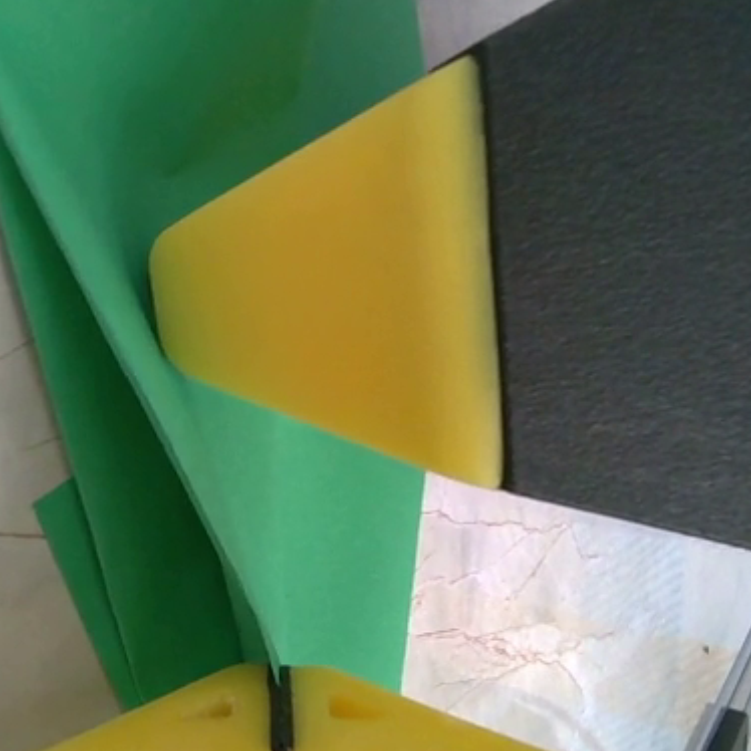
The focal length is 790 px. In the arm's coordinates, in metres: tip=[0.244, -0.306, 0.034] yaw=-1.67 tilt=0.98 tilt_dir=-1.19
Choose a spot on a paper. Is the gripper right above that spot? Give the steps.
Paper: pixel (207, 127)
Where the gripper would land: (192, 679)
Gap right in the image ≈ 0.004 m
Gap up in the image ≈ 0.071 m
Image right, in the arm's axes = (cos(yaw), sin(yaw)) = (cos(-1.67), sin(-1.67)) = (-0.099, -0.995)
Image up, in the arm's axes = (-sin(yaw), cos(yaw)) = (0.995, -0.099)
Move = gap right × image right + gap up × image up = 0.004 × (-0.099, -0.995) + 0.071 × (0.995, -0.099) = (0.070, -0.011) m
New position = tip + move = (0.244, -0.306) + (0.070, -0.011) = (0.314, -0.317) m
Length of the move = √(0.070² + (-0.011)²) = 0.071 m
Lined up (within 0.02 m)? 0.071 ≥ 0.02, so no
